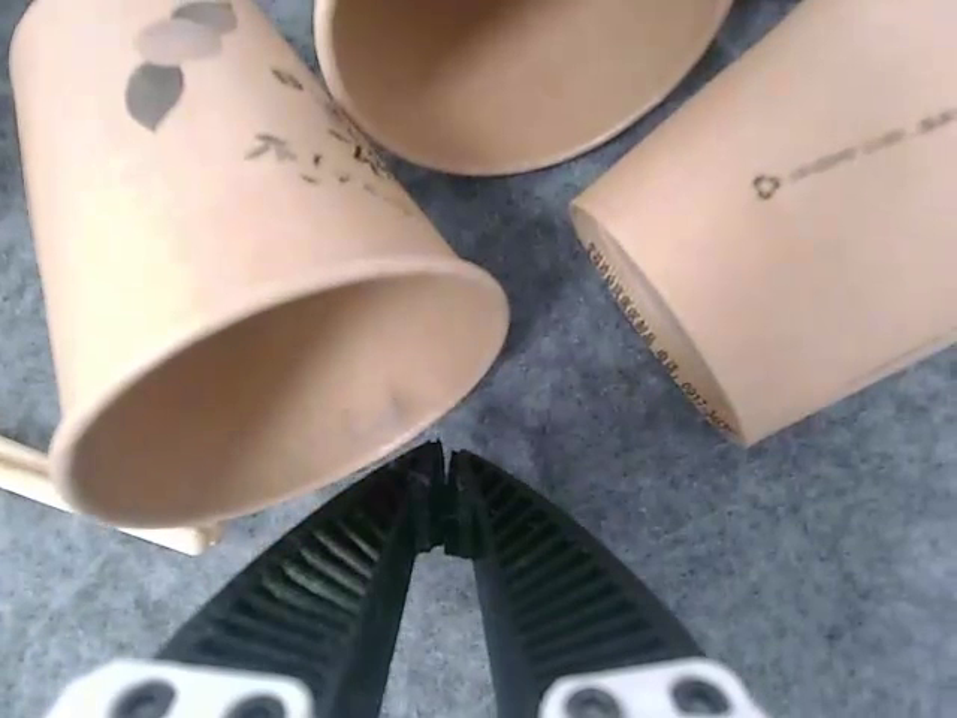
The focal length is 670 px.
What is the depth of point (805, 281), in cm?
9.6
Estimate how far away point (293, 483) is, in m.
0.14
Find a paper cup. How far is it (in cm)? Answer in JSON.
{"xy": [253, 284], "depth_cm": 8.1}
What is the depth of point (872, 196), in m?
0.09
